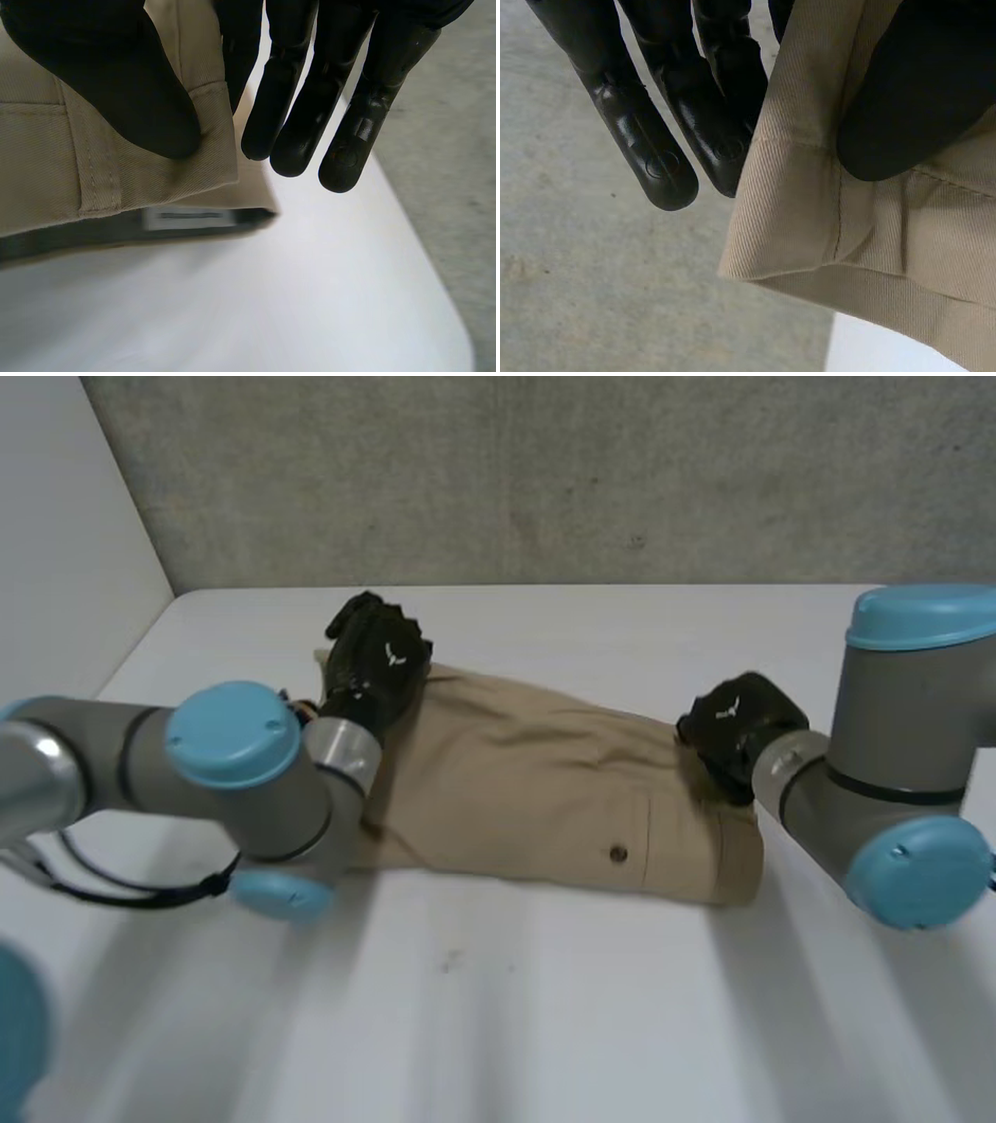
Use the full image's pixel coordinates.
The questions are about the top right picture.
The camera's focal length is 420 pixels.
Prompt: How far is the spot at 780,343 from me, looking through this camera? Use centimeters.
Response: 54.2

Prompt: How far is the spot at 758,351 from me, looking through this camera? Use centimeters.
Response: 53.8

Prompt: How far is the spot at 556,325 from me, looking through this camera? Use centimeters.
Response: 52.2

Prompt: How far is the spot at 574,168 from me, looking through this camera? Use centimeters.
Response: 54.4

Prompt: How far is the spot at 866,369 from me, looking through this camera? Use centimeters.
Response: 45.1

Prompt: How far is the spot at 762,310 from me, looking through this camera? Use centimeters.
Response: 54.5

